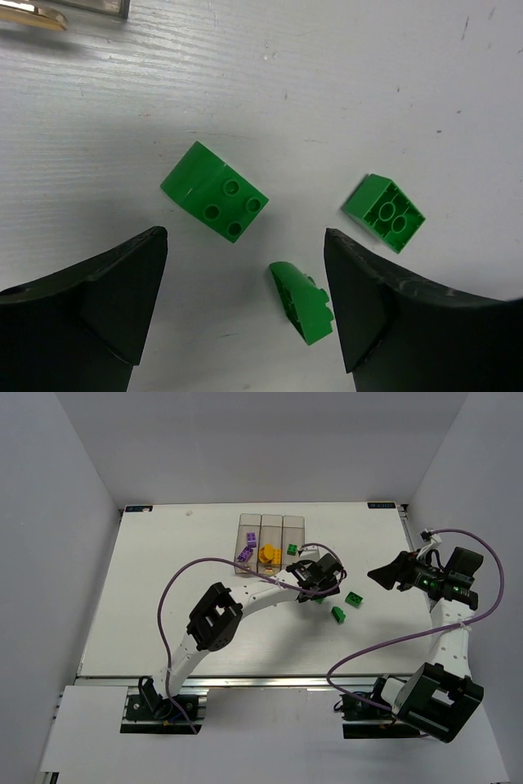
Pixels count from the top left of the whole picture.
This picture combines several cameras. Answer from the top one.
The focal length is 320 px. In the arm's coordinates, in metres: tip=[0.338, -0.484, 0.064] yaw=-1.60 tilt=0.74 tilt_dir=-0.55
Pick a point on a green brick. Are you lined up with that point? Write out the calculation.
Green brick: pixel (215, 192)
Spot straight below the gripper: (227, 221)
Gap right in the image: about -0.006 m
Gap up in the image: about 0.016 m
Image right, in the arm's axes = (cos(yaw), sin(yaw)) = (cos(-1.60), sin(-1.60)) = (-0.029, -1.000)
Image up, in the arm's axes = (-sin(yaw), cos(yaw)) = (1.000, -0.029)
Move = gap right * image right + gap up * image up = -0.006 * (-0.029, -1.000) + 0.016 * (1.000, -0.029) = (0.016, 0.006) m
Goal = tip + move = (0.338, -0.484) + (0.016, 0.006) = (0.354, -0.478) m
Distance to move = sqrt(0.016^2 + 0.006^2) = 0.017 m
Lined up (within 0.02 m)? 0.017 < 0.02, so yes
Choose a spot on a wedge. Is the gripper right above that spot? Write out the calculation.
Wedge: pixel (301, 300)
Spot straight below the gripper: (227, 221)
Gap right in the image: about 0.041 m
Gap up in the image: about -0.052 m
Image right, in the arm's axes = (cos(yaw), sin(yaw)) = (cos(-1.60), sin(-1.60)) = (-0.029, -1.000)
Image up, in the arm's axes = (-sin(yaw), cos(yaw)) = (1.000, -0.029)
Move = gap right * image right + gap up * image up = 0.041 * (-0.029, -1.000) + (-0.052) * (1.000, -0.029) = (-0.053, -0.039) m
Goal = tip + move = (0.338, -0.484) + (-0.053, -0.039) = (0.285, -0.523) m
Distance to move = sqrt((-0.053)^2 + (-0.039)^2) = 0.066 m
Lined up (within 0.02 m)? 0.066 >= 0.02, so no
